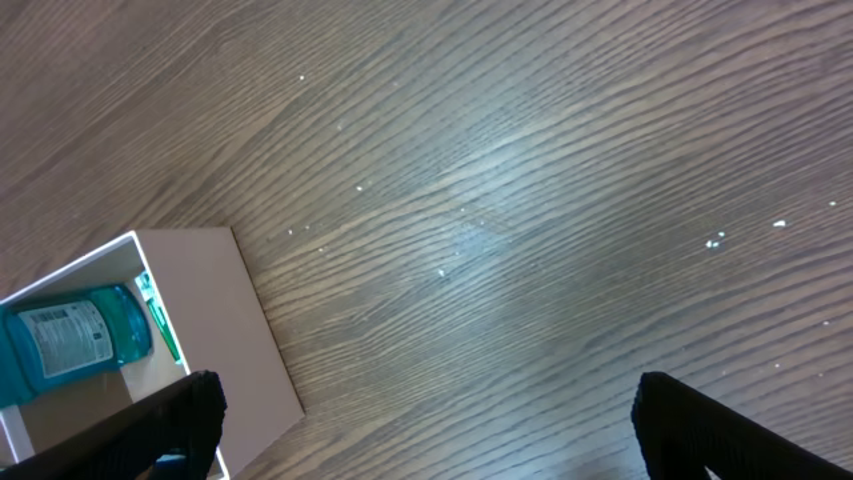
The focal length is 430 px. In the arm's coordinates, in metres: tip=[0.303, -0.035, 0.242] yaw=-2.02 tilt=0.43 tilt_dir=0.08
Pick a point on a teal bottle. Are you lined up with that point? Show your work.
Teal bottle: pixel (72, 334)
Spot straight below the gripper: (497, 265)
Offset right in the picture ≈ -0.348 m
Offset up in the picture ≈ -0.062 m
Picture right, in the arm's axes = (cos(yaw), sin(yaw)) = (cos(-2.02), sin(-2.02)) = (-0.434, -0.901)
Picture up, in the arm's axes = (-sin(yaw), cos(yaw)) = (0.901, -0.434)
Move = offset right × picture right + offset up × picture up = -0.348 × (-0.434, -0.901) + (-0.062) × (0.901, -0.434) = (0.095, 0.340) m
Target = tip + move = (0.303, -0.035) + (0.095, 0.340) = (0.398, 0.305) m
Length of the move = √(0.095² + 0.340²) = 0.353 m
Lined up (within 0.02 m)? 0.353 ≥ 0.02, so no
